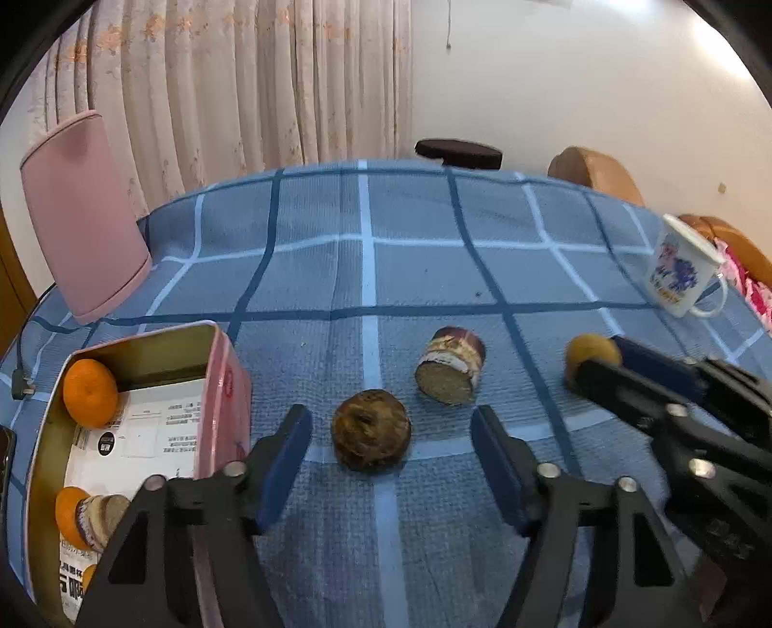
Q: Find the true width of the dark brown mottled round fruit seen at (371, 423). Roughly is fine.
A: Roughly 4 centimetres.
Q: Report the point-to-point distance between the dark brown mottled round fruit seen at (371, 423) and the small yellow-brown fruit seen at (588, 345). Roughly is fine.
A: It's about 10 centimetres.
